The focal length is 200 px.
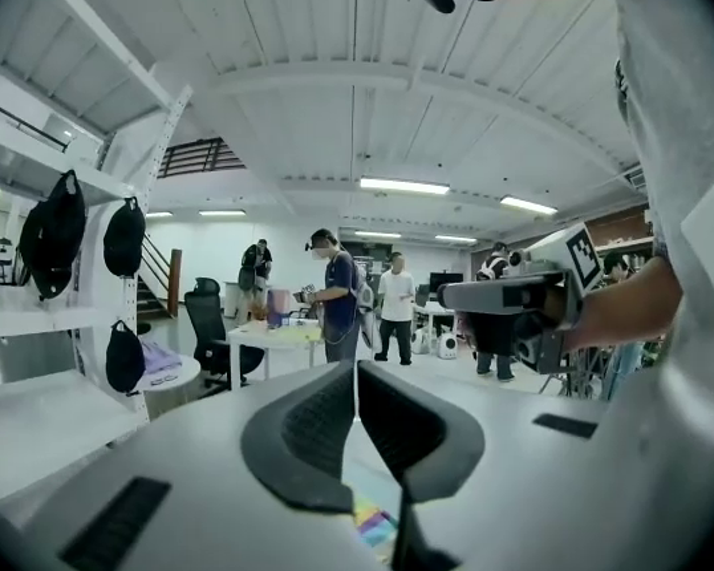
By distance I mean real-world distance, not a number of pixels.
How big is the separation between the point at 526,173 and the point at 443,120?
171.1cm

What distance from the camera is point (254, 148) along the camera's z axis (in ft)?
6.553

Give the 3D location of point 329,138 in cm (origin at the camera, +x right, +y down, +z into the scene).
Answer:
(-32.3, -176.5, 202.2)

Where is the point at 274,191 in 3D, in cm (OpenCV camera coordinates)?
(-143.6, -160.3, 305.7)

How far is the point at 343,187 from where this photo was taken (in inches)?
117.68

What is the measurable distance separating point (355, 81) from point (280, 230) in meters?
3.550

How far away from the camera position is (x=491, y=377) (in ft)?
7.524

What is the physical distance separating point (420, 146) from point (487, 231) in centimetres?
386.8

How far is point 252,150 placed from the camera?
2013 millimetres

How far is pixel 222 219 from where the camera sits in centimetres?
390.5

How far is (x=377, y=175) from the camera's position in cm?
282.7

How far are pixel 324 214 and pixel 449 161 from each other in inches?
111.51

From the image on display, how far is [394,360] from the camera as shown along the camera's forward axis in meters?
3.029

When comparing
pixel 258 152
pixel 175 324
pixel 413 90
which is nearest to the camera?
pixel 413 90

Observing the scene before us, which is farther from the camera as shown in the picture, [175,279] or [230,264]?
[230,264]

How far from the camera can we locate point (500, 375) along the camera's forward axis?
2.215 meters

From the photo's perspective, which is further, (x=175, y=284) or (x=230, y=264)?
(x=230, y=264)

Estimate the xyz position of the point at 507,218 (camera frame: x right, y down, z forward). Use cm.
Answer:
(355.3, -150.0, 389.4)

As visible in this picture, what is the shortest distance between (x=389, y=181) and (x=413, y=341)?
8.891 feet

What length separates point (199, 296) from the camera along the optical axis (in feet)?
5.004

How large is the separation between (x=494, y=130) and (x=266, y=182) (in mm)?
3166

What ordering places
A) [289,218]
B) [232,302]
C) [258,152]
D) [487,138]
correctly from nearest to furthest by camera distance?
[487,138]
[258,152]
[232,302]
[289,218]
